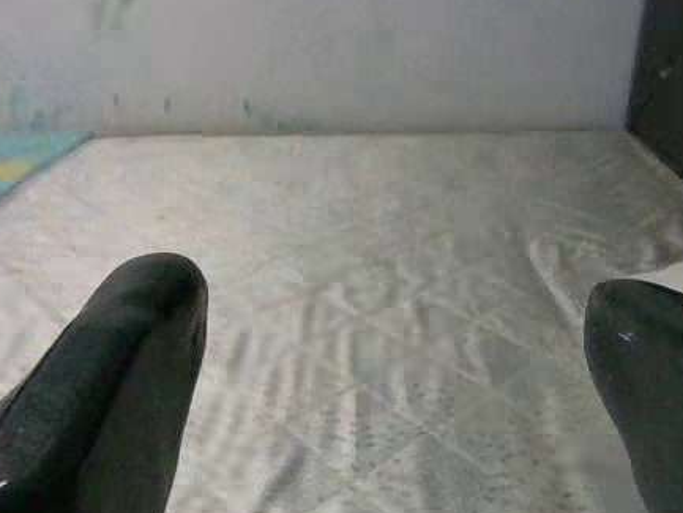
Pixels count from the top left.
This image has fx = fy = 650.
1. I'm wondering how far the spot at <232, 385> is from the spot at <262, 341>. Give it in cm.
about 8.4 centimeters
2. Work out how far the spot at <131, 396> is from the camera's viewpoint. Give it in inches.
about 2.8 inches
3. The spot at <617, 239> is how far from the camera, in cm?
about 96.4 centimeters
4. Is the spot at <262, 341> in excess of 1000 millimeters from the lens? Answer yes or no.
no
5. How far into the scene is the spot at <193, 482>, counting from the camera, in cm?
about 58.8 centimeters
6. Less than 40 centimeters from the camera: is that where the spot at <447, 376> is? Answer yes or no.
no
